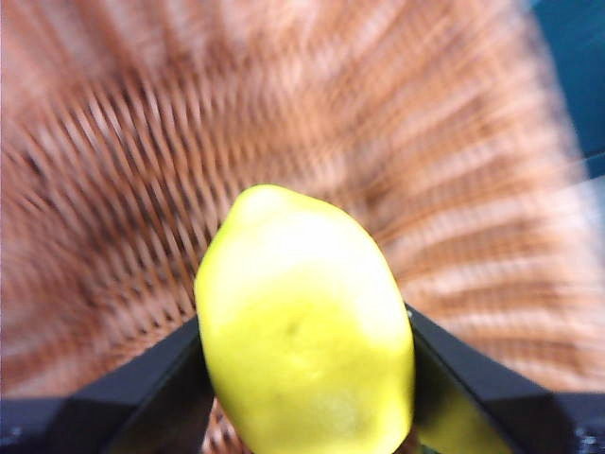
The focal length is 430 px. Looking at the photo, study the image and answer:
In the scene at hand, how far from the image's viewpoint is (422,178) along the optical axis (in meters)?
0.173

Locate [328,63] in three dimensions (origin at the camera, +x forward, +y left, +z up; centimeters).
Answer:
(18.2, -0.8, 6.9)

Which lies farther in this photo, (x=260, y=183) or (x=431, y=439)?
(x=260, y=183)

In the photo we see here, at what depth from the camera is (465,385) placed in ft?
0.297

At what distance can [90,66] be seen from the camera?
0.521 feet

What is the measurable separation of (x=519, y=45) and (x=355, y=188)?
79mm

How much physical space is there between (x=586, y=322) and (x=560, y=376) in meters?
0.025

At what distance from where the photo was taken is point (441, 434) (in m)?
0.098

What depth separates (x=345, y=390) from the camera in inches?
3.62

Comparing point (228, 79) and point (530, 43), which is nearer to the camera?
point (228, 79)

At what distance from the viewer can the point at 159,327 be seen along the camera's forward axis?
0.168 metres

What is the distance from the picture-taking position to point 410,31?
0.157 m

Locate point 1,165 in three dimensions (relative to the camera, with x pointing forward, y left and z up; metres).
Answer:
(0.159, 0.114, 0.023)

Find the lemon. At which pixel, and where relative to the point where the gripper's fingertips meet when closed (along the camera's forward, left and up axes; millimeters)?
(307, 327), offset (-41, 0, 6)

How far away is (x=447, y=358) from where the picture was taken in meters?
0.097

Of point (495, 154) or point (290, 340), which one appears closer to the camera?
point (290, 340)

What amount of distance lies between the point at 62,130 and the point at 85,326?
0.244 ft

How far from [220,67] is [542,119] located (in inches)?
4.67
